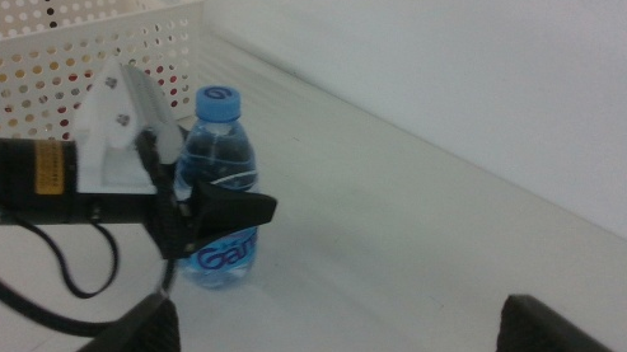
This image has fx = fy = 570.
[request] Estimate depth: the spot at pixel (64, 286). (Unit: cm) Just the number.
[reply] 47.3
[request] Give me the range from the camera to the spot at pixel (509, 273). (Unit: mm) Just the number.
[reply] 530
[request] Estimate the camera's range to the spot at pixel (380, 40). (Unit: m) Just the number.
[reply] 0.695
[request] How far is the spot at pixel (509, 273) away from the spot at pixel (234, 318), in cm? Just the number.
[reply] 25.4
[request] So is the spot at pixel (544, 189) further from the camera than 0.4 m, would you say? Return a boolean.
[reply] true
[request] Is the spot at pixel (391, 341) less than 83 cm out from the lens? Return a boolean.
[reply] true
